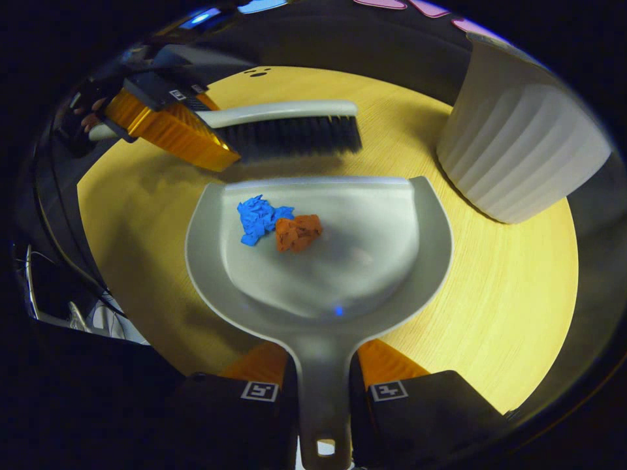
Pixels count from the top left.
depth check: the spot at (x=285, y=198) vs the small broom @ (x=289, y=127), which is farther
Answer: The spot at (x=285, y=198) is farther.
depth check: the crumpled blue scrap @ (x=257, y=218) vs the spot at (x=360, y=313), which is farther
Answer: The crumpled blue scrap @ (x=257, y=218) is farther.
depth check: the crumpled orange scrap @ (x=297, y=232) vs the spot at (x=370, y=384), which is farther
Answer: The crumpled orange scrap @ (x=297, y=232) is farther.
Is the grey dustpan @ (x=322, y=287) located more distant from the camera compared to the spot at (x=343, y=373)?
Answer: Yep.
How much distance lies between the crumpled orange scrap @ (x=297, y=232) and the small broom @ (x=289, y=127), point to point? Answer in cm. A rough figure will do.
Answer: About 10cm apart.
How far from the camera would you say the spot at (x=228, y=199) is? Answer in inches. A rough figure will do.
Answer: Roughly 7in from the viewpoint.
